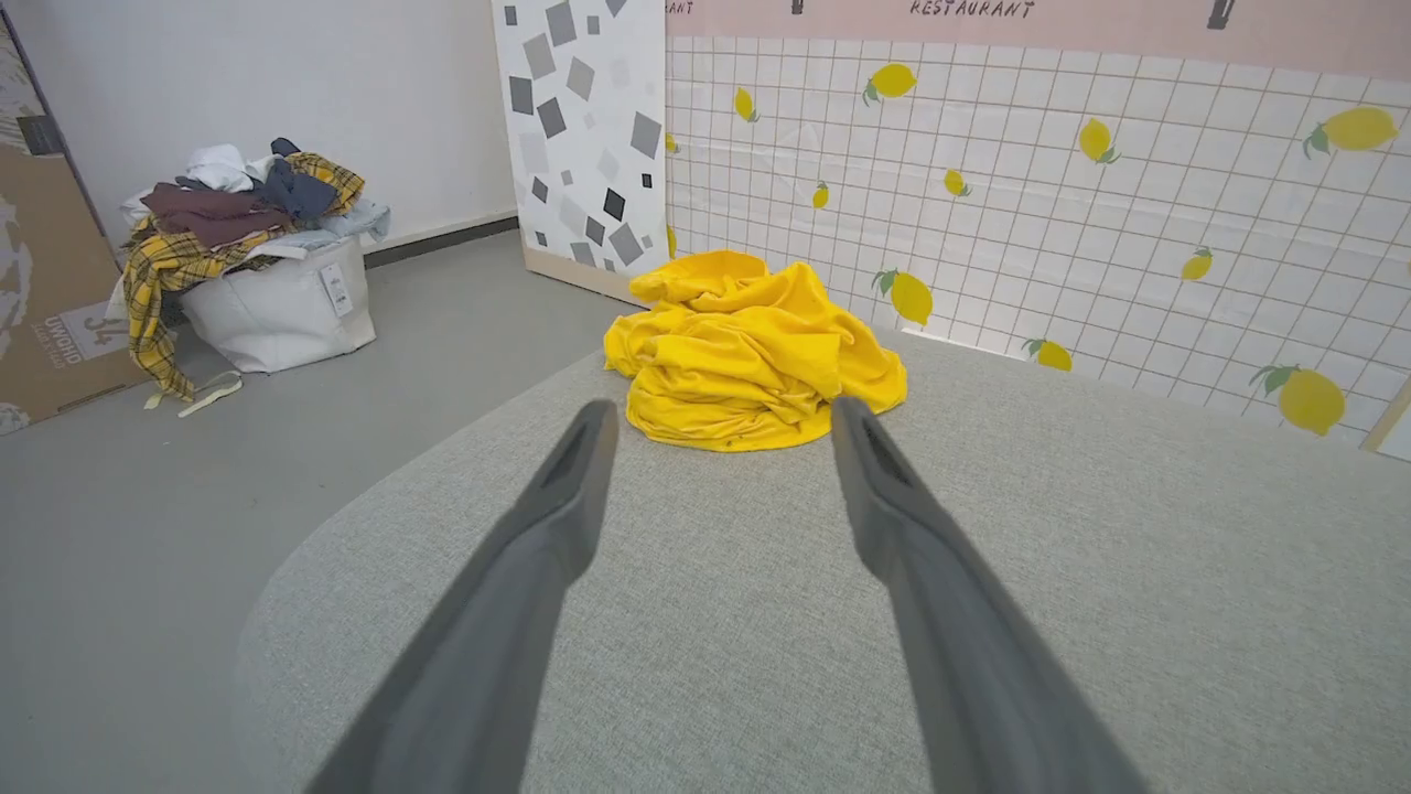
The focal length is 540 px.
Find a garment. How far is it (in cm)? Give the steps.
Pixel: (751, 352)
Edge pixels: (627, 396), (846, 311)
Size in pixels = sqrt((846 - 627)^2 + (396 - 311)^2) = 235 px
Actual size: about 15.8 cm
Distance = focal length * actual size / size in pixels = 540 * 15.8 / 235 = 36.3 cm
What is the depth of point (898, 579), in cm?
7.5
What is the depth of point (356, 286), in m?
1.178
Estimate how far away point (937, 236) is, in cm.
92.6
